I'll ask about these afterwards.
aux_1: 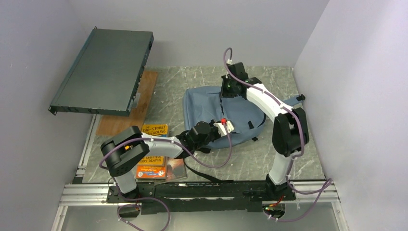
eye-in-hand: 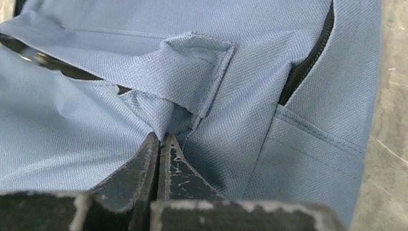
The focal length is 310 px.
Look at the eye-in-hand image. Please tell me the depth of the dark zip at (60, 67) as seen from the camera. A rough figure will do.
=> Roughly 19 cm from the viewpoint.
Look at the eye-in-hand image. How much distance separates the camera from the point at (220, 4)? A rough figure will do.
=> The camera is 21 cm from the point at (220, 4).
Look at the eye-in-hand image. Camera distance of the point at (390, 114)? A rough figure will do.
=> 22 cm from the camera.
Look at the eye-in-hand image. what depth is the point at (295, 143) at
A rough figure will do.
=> Approximately 17 cm.
